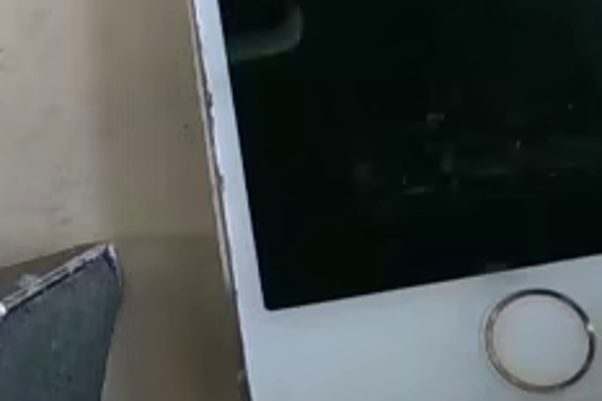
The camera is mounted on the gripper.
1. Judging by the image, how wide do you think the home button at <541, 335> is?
1.0 cm
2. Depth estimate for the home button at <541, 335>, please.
9.5 cm
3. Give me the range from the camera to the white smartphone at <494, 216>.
10.1 cm
